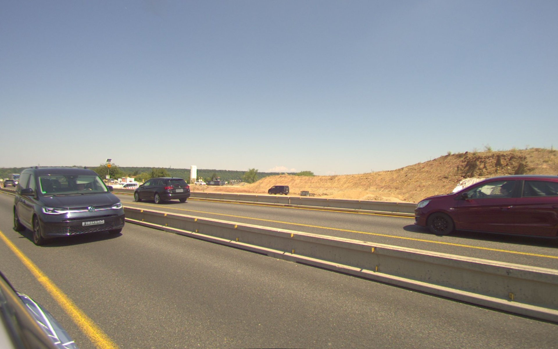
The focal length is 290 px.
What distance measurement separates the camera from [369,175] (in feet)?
187

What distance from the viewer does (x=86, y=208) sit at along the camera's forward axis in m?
7.77

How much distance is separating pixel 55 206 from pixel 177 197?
7.89 meters

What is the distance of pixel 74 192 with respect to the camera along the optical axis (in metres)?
8.22

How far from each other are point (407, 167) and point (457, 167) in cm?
1238

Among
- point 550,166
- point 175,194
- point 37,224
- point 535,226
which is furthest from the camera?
point 550,166

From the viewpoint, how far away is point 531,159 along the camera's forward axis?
30.7 meters

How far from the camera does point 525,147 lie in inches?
1449

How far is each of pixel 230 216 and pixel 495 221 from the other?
807 centimetres

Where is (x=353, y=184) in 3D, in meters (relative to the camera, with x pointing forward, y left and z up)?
(57.03, -15.48, -2.09)

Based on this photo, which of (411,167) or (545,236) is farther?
(411,167)

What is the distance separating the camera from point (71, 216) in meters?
7.61

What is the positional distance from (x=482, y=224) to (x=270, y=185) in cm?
6887

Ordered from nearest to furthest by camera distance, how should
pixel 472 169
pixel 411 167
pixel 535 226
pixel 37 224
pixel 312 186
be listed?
pixel 535 226 → pixel 37 224 → pixel 472 169 → pixel 411 167 → pixel 312 186

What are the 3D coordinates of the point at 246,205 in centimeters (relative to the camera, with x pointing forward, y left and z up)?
(1520, 147, -164)

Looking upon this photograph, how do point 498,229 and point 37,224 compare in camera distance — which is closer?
point 498,229

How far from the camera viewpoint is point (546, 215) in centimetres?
586

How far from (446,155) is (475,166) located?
897 centimetres

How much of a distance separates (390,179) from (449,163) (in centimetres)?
1036

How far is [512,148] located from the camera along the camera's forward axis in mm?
37640

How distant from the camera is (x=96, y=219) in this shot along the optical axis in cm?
823

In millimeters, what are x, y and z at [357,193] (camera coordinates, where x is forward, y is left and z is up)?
(47691, -13617, -3206)

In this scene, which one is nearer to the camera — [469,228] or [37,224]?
[469,228]
